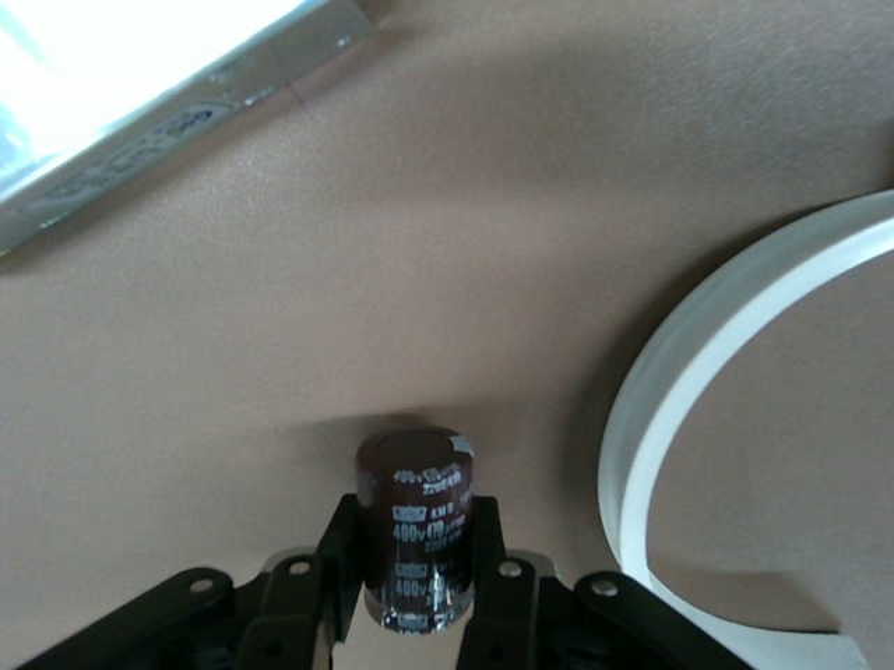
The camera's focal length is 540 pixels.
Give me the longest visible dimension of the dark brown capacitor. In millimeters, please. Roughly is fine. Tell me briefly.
Best guess, 51 mm.

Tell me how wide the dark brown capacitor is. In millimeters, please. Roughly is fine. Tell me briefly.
Probably around 26 mm.

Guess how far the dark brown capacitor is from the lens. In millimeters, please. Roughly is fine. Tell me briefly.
Roughly 128 mm from the viewpoint.

